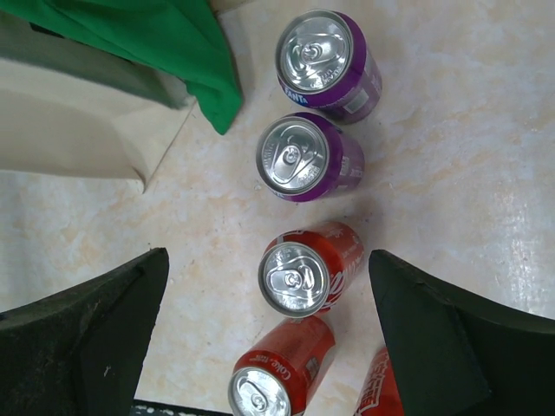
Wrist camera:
How much further along its pointing direction must the tool tip go to reach the level of the purple cans @ (x=325, y=65) in inches? Leave out the unit.
Answer: 5.3
Is the upright red Coke can @ (x=299, y=276) less than 8.1 inches away from the gripper tips or not? Reply YES or NO.
Answer: YES
What lateral correction lines the TCP up with the purple cans @ (x=325, y=65) in inches?
Answer: right 1.4
